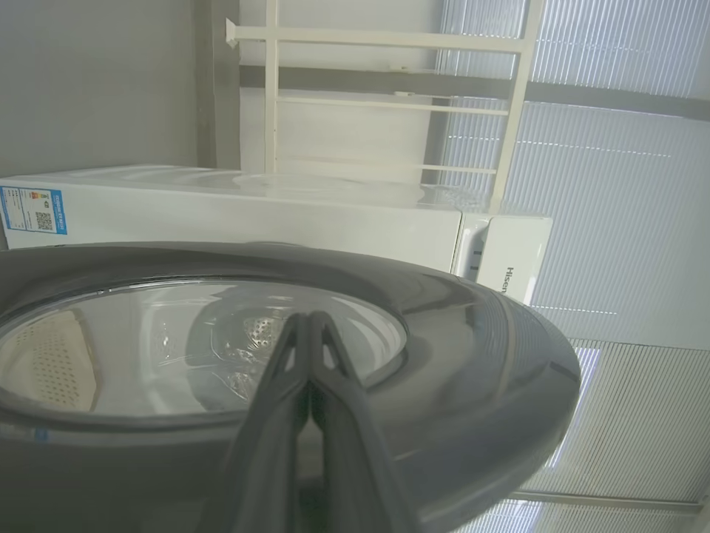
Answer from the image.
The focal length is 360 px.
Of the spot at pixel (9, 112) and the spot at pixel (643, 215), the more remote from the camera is the spot at pixel (643, 215).
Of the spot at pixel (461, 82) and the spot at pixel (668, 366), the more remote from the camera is the spot at pixel (668, 366).
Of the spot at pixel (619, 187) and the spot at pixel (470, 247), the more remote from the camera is the spot at pixel (619, 187).
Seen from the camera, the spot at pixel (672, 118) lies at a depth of 1156 mm.
